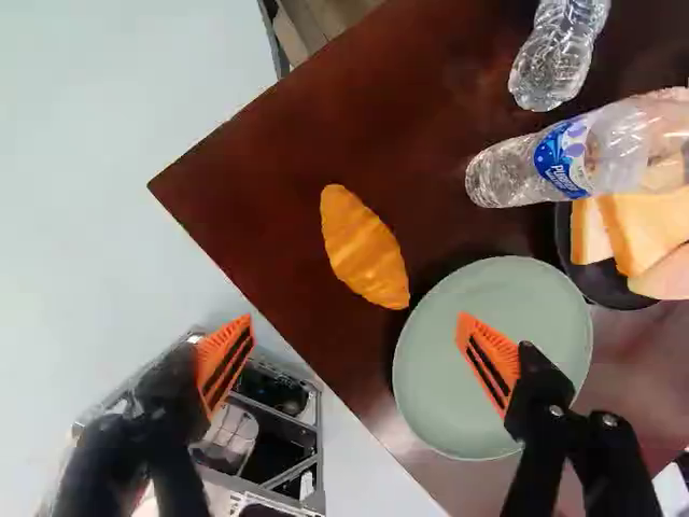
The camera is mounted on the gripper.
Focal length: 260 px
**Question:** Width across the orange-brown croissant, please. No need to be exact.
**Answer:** 7 cm.

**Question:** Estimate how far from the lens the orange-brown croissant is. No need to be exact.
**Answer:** 24 cm.

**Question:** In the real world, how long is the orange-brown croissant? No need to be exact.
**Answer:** 13 cm.

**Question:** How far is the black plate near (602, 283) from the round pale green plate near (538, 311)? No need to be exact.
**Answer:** 9 cm.

